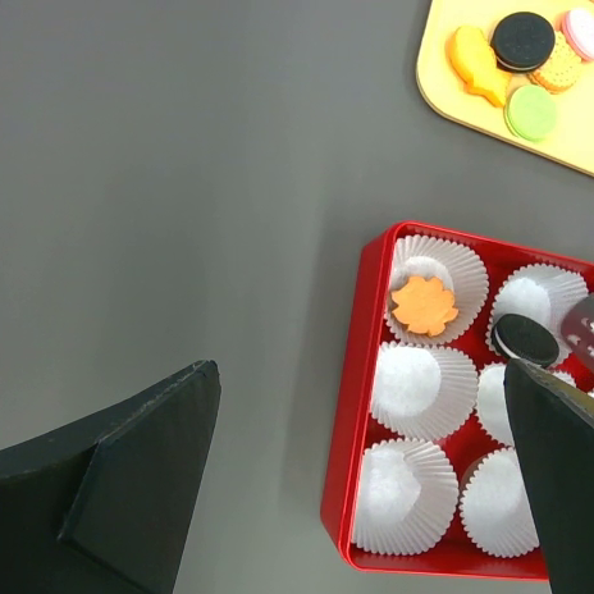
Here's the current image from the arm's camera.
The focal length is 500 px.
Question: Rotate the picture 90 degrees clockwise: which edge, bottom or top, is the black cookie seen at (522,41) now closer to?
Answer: bottom

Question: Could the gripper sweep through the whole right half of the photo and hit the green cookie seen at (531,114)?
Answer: yes

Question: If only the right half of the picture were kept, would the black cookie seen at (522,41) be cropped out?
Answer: no

